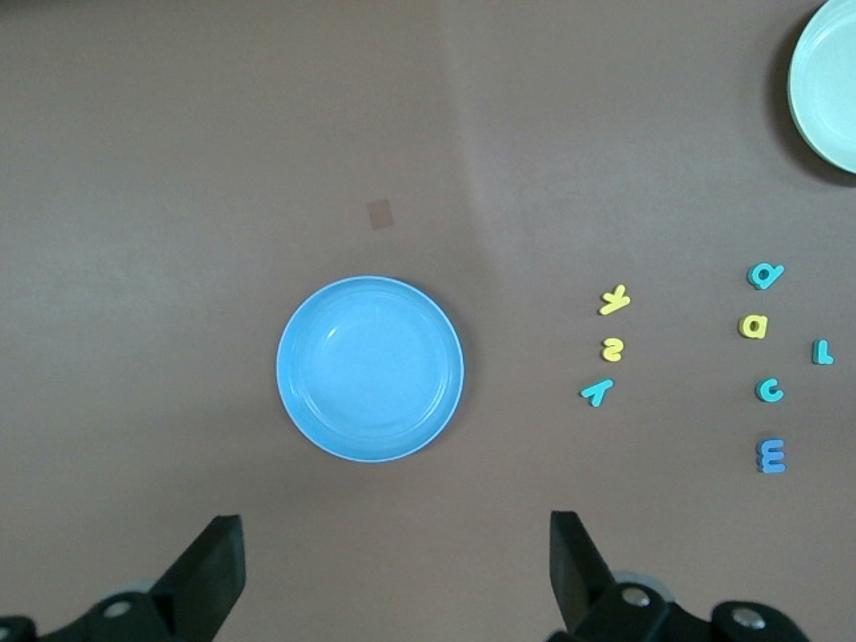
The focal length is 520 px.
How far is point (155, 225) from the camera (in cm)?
56.7
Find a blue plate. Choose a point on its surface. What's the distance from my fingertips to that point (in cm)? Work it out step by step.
Where the fingertips would meet: at (399, 522), depth ~ 16.4 cm
Blue plate: at (371, 371), depth ~ 56.7 cm
Forward = object depth - fingertip depth = 56.7 - 16.4 = 40.3 cm
Right of the fingertips ~ -5.6 cm
Down from the fingertips ~ -1.4 cm
Total distance = sqrt(forward**2 + right**2 + down**2) = sqrt(40.3**2 + (-5.6)**2 + (-1.4)**2) = 40.7 cm
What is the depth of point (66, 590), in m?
0.599
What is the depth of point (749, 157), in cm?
54.4
